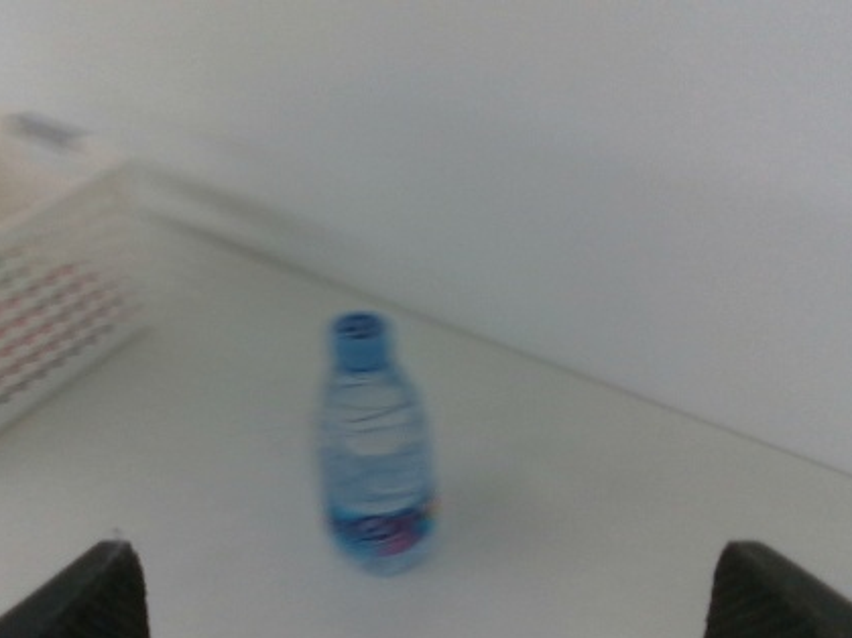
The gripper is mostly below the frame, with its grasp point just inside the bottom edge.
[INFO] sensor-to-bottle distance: 0.47m
